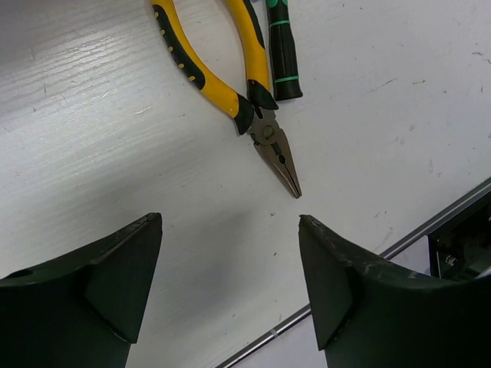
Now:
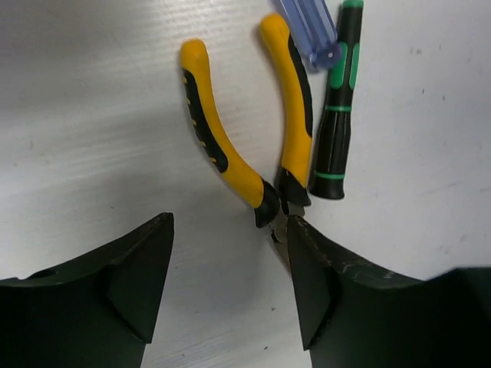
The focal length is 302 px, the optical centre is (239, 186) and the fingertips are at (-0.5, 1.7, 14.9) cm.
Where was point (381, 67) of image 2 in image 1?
out of view
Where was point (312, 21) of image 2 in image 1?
out of view
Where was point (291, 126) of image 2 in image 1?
[247, 41]
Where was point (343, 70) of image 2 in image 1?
out of view
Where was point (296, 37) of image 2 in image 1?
out of view
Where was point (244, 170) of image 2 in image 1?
[219, 84]
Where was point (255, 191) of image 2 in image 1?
[232, 100]
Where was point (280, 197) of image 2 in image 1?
[252, 103]
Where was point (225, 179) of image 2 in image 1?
[204, 94]
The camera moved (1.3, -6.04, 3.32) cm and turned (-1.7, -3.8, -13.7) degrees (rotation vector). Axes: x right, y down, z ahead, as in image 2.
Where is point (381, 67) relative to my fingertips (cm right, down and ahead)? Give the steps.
In image 1: out of view, so can't triangulate
Depth ~ 16.2 cm
Right of the camera = (x - centre x) * depth / focal length = (381 - 239) * 16.2 / 302 = 7.6 cm
Down from the camera = (y - centre y) * depth / focal length = (67 - 186) * 16.2 / 302 = -6.4 cm
From the fingertips = (right, down, depth) - fingertips = (7.6, -6.4, 16.2) - (-0.5, 1.7, 14.9) = (8.1, -8.1, 1.3) cm
Would closing now pinch that exact spot? no
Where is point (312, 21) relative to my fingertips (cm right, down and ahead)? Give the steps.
In image 1: out of view, so can't triangulate
Depth ~ 13.3 cm
Right of the camera = (x - centre x) * depth / focal length = (312 - 239) * 13.3 / 302 = 3.2 cm
Down from the camera = (y - centre y) * depth / focal length = (21 - 186) * 13.3 / 302 = -7.3 cm
From the fingertips = (right, down, depth) - fingertips = (3.2, -7.3, 13.3) - (-0.5, 1.7, 14.9) = (3.7, -9.0, -1.6) cm
Would closing now pinch that exact spot? no
